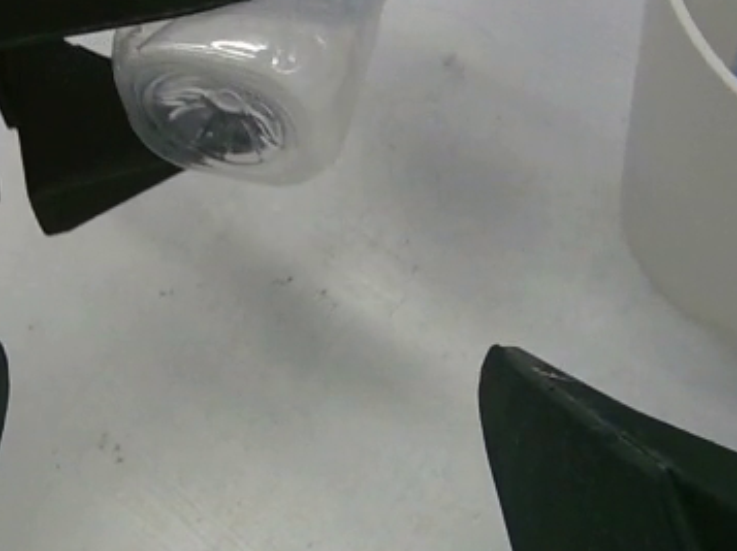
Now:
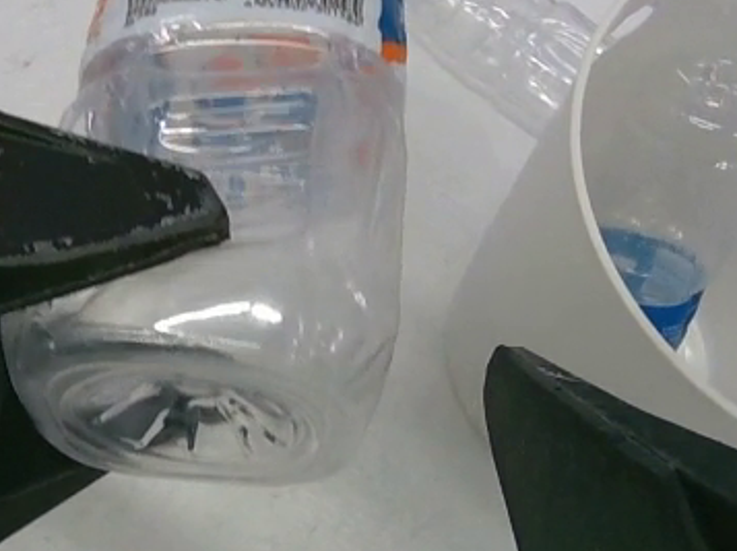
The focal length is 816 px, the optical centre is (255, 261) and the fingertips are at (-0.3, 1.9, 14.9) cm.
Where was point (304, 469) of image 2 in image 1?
[293, 167]
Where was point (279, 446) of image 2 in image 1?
[275, 146]
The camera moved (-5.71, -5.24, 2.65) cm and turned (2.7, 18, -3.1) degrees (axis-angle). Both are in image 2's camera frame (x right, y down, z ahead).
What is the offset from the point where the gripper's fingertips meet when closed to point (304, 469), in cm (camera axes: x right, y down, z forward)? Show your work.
Same point in image 1: (293, 167)
Lens distortion: small
With the camera's turn undone = (293, 167) rotated by (-2.7, -18, 3.1) degrees = (36, 199)
Parallax in y = 199 − 469 = -270 px
Pixels from centre = 199 − 261 = -62 px
Depth = (focal length × move down − pixels from centre × move ahead) ÷ parallax = (816 × (-5.24) − (-62) × 2.65) ÷ (-270) = (-4275.84 − (-164.3)) ÷ (-270) = -4111.54 ÷ (-270) = 15.2 cm
Right of the camera = (x − centre x) × depth ÷ focal length = (304 − 255) × 15.2 ÷ 816 = 0.9 cm
Down from the camera = (y − centre y) × depth ÷ focal length = (469 − 261) × 15.2 ÷ 816 = 3.9 cm
From the fingertips = (right, down, depth) − fingertips = (0.9, 3.9, 15.2) − (-0.3, 1.9, 14.9) = (1.2, 2.0, 0.3) cm
Would the fingertips close on that exact spot? maybe
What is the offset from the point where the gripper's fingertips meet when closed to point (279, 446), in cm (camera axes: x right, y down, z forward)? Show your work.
Same point in image 1: (275, 146)
Lens distortion: small
With the camera's turn undone = (275, 146) rotated by (-2.7, -18, 3.1) degrees = (18, 175)
Parallax in y = 175 − 446 = -271 px
Pixels from centre = 175 − 261 = -86 px
Depth = (focal length × move down − pixels from centre × move ahead) ÷ parallax = (816 × (-5.24) − (-86) × 2.65) ÷ (-271) = (-4275.84 − (-227.9)) ÷ (-271) = -4047.94 ÷ (-271) = 14.9 cm
Right of the camera = (x − centre x) × depth ÷ focal length = (279 − 255) × 14.9 ÷ 816 = 0.4 cm
Down from the camera = (y − centre y) × depth ÷ focal length = (446 − 261) × 14.9 ÷ 816 = 3.4 cm
From the fingertips = (right, down, depth) − fingertips = (0.4, 3.4, 14.9) − (-0.3, 1.9, 14.9) = (0.7, 1.5, 0.0) cm
Would the fingertips close on that exact spot? yes
